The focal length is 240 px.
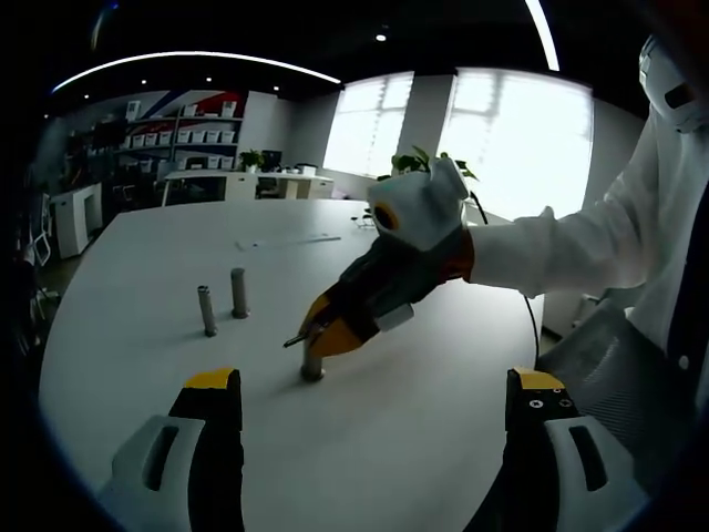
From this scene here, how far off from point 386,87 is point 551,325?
397.3 centimetres

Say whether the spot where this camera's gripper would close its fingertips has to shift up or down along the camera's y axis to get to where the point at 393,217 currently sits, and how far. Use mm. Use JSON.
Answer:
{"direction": "up", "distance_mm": 99}

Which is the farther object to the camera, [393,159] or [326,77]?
[326,77]

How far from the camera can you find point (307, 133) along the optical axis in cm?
428.2

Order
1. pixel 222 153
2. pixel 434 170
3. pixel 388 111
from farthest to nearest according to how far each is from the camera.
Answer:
pixel 222 153 > pixel 388 111 > pixel 434 170

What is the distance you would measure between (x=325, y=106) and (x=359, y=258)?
4944mm

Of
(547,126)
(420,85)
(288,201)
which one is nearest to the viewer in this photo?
(288,201)

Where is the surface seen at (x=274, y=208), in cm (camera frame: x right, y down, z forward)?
(-38.7, -24.9, 86.7)

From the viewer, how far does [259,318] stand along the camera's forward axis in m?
0.286

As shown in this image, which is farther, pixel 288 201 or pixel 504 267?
pixel 288 201

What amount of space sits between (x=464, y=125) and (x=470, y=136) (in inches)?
6.66

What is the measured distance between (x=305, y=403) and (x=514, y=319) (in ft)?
1.445

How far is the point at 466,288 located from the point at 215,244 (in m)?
0.602

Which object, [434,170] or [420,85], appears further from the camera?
[420,85]

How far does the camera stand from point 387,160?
122.84 inches

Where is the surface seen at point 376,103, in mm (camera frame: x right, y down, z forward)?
(92, -2669, 3064)

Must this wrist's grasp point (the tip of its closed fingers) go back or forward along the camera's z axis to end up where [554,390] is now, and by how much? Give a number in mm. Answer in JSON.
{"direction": "back", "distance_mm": 46}

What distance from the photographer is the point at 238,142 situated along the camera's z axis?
150.30 inches

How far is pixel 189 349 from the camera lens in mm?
198

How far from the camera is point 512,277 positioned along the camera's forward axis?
0.648 feet

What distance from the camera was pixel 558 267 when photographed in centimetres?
17.3

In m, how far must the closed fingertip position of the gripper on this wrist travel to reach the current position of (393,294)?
0.086

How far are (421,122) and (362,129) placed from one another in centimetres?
118.7

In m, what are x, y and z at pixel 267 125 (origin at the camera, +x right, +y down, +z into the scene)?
(-2.302, -3.245, 4.160)

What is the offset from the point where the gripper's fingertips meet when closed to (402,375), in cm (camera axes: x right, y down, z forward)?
(3.4, 6.3, 13.6)

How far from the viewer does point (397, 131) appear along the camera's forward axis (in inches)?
114.89

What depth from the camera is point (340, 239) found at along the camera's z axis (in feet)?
2.168
